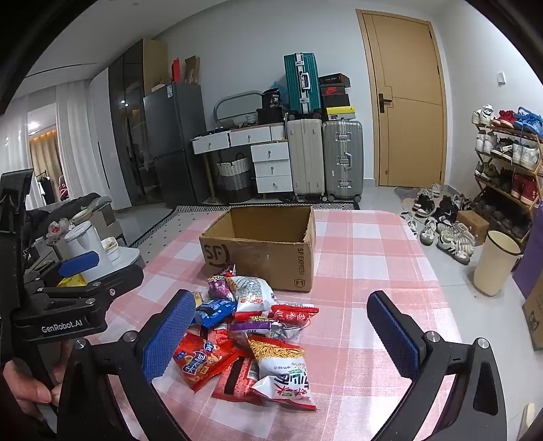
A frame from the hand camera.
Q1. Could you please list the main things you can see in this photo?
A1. I can see snack packets, an open cardboard box, a table, suitcases, a white drawer unit, a tall dark fridge, a door, shoes on a rack and a black gripper.

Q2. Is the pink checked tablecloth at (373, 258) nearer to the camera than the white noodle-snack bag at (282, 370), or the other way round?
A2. It looks like the white noodle-snack bag is nearer.

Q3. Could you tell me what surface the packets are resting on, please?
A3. They are resting on a table with a pink and white checked covering.

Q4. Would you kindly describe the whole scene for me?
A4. A black two-jawed gripper reaches towards a pile of colourful snack packets in front of an open cardboard box. Behind them is a room with suitcases, white drawers and a closed door. Shoes are kept on a rack and on the floor at the right.

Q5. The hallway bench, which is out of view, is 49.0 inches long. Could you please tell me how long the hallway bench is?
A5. 49.0 inches

